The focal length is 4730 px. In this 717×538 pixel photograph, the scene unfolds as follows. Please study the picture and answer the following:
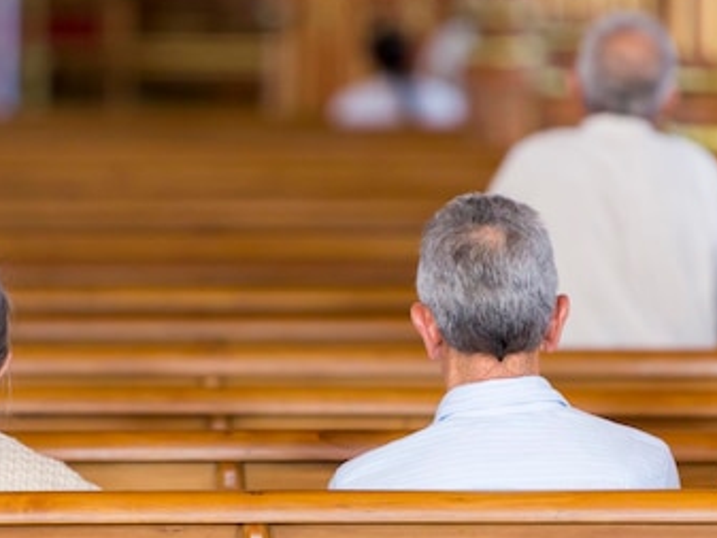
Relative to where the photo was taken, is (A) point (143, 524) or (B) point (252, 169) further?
(B) point (252, 169)

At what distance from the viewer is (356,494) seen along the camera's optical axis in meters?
5.35

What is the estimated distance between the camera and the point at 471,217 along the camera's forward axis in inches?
238

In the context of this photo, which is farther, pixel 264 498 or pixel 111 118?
pixel 111 118

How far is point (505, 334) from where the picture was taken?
591 centimetres

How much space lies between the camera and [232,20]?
31.6 meters

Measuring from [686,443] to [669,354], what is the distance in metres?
1.55

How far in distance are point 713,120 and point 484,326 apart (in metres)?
7.62

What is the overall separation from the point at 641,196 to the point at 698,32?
161 inches

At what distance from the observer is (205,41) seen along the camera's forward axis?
1237 inches

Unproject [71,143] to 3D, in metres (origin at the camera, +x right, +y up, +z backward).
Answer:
(-1.06, 0.46, -17.51)

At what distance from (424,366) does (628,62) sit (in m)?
1.72

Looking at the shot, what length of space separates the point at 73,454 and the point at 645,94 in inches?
143

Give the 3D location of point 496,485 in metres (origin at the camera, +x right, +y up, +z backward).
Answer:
(0.17, -0.27, -5.81)

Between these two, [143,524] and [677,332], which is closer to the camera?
[143,524]

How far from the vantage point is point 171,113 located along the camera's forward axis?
2400 centimetres

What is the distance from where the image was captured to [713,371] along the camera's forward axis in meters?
8.21

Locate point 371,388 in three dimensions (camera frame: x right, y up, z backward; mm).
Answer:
(21, -195, -7742)

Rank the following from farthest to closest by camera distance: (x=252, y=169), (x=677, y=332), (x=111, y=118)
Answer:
(x=111, y=118) → (x=252, y=169) → (x=677, y=332)

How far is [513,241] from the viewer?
5.95 meters

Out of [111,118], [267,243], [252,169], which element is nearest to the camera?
[267,243]

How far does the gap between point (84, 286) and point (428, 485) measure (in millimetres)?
4710

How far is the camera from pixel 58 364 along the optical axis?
8.41 metres
